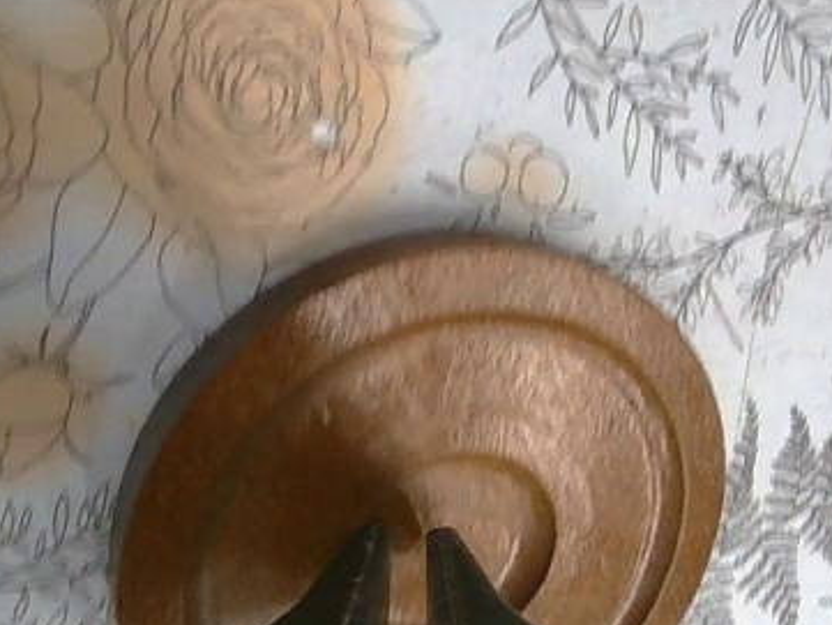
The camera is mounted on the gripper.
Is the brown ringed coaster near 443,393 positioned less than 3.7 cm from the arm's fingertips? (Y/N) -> Y
